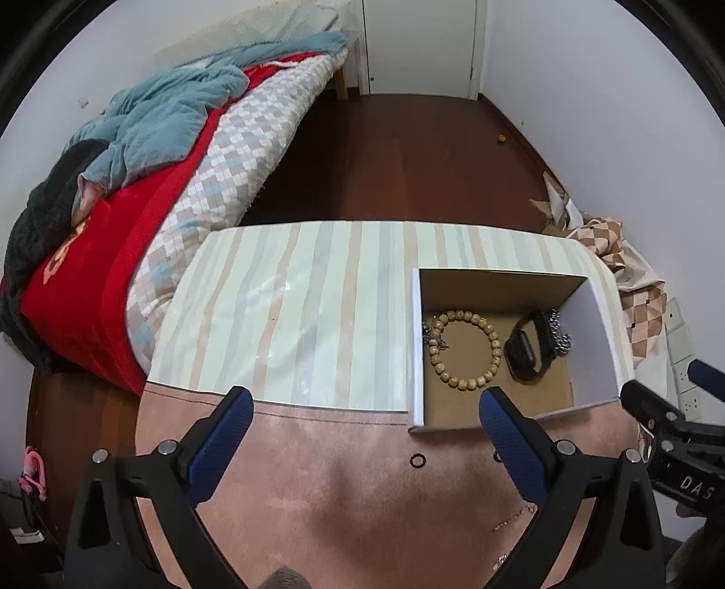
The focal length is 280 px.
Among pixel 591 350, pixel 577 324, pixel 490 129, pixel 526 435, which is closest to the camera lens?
pixel 526 435

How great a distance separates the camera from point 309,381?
24.4 centimetres

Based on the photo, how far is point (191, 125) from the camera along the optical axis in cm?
41.6

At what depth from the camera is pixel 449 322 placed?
0.262m

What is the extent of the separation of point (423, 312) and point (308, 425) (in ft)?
0.493

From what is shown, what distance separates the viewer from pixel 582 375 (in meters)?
0.201

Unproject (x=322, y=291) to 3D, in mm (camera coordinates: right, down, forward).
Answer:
(-45, -17, 289)

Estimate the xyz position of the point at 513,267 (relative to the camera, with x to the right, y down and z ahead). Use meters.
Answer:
(0.175, -0.046, 0.293)

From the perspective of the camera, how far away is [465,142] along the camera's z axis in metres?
1.242

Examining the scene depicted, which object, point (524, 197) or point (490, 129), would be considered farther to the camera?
point (490, 129)

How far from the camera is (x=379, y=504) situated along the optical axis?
0.615 feet

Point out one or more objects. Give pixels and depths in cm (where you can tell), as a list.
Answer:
- pink mat [362, 499]: 19.1 cm
- open box [418, 345]: 18.2 cm
- black band watch [528, 350]
- silver chain [559, 335]
- striped worktop [289, 299]: 28.7 cm
- small dark ring [418, 461]

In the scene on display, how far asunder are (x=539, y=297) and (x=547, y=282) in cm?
2.6

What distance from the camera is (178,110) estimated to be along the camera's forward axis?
404 millimetres

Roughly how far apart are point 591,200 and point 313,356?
1.157 m

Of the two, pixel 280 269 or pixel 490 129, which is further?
pixel 490 129

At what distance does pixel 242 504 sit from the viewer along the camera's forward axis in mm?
186

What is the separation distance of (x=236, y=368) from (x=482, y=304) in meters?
0.249
